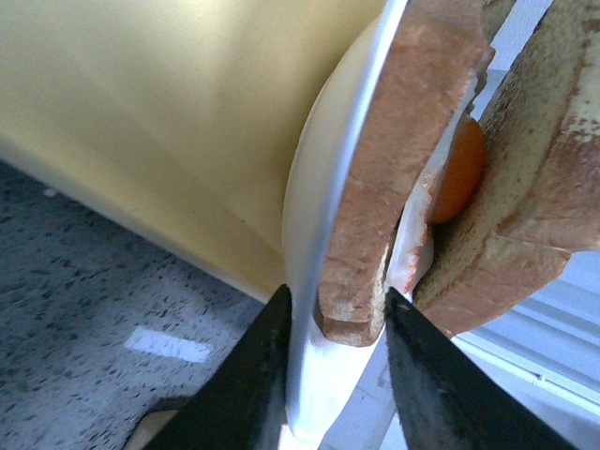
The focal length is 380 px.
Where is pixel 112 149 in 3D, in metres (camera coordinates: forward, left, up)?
(0.071, 0.035, 0.015)

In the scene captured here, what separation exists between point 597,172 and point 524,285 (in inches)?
1.28

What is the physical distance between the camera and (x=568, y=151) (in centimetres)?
7.2

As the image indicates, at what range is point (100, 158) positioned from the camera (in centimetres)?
6.9

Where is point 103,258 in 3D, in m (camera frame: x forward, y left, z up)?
(0.088, 0.047, -0.007)

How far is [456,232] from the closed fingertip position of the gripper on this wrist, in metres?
0.045

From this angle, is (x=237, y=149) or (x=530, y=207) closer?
(x=530, y=207)

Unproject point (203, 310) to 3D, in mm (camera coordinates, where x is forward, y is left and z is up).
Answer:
(131, 34, -28)

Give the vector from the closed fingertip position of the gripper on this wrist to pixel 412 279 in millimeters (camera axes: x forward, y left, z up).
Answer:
(15, -26, 6)

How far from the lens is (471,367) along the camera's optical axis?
0.070 meters

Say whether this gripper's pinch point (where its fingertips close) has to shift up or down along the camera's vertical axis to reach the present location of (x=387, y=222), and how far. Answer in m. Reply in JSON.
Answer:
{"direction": "up", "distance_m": 0.023}

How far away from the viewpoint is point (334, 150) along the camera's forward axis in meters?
0.069

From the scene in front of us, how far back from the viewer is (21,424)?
0.290 ft

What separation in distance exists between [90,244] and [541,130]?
101mm

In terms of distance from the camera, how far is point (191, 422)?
0.058m

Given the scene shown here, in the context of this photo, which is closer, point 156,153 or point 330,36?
point 156,153

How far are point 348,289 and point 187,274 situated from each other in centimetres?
5.8

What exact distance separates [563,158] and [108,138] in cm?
8.8

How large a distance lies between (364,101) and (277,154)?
0.209 feet

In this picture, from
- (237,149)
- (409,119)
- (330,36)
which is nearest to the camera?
(409,119)

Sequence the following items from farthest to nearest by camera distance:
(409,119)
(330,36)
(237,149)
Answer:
(330,36)
(237,149)
(409,119)

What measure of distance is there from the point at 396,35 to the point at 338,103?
0.059 ft

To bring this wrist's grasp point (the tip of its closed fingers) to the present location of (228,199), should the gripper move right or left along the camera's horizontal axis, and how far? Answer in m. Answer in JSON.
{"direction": "left", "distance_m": 0.030}

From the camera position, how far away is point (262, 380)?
0.229 feet

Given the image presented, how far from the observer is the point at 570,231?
7.7 centimetres

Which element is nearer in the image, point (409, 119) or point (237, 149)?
point (409, 119)

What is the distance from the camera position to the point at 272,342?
0.075m
